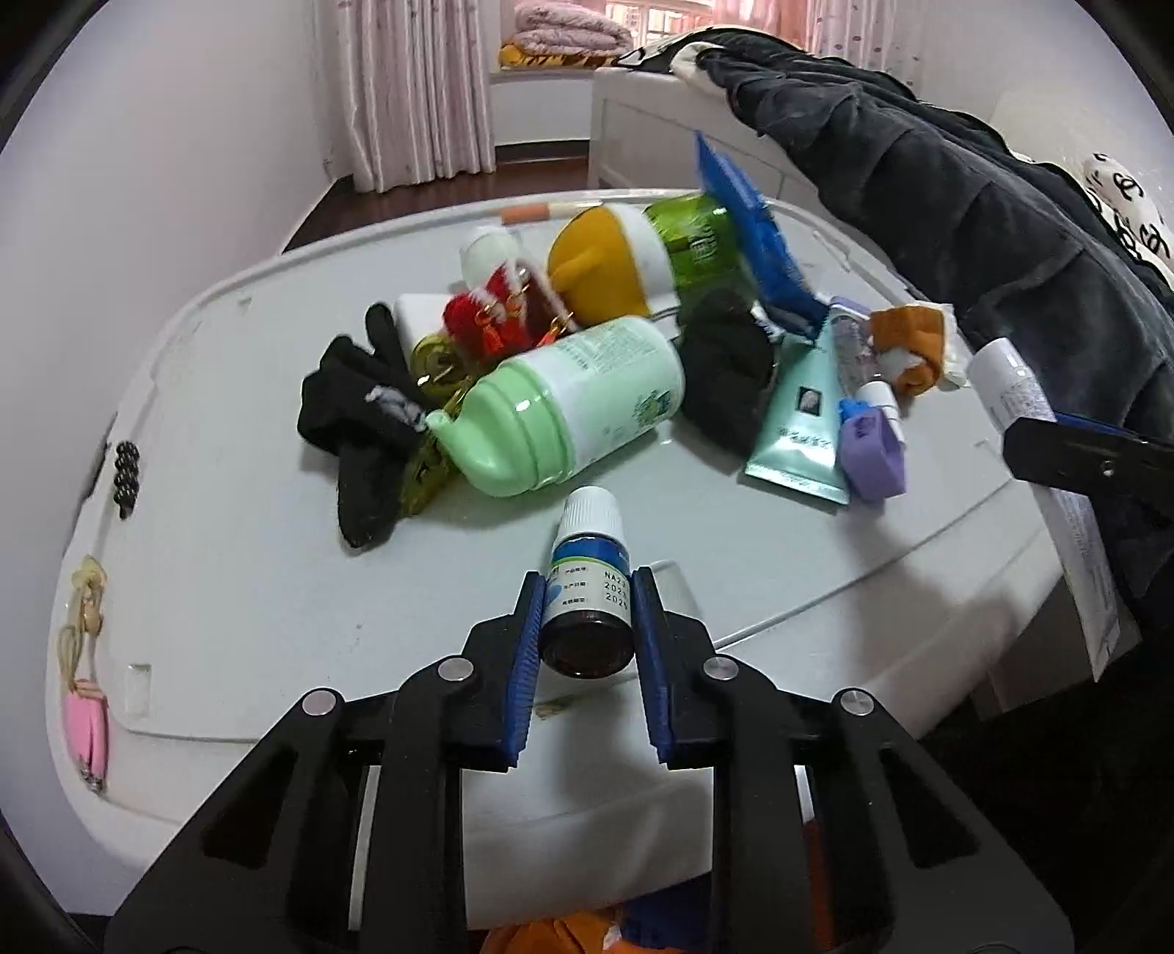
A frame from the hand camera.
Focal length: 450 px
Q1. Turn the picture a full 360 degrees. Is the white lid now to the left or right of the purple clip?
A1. left

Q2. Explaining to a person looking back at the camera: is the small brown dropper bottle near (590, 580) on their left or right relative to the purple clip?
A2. right

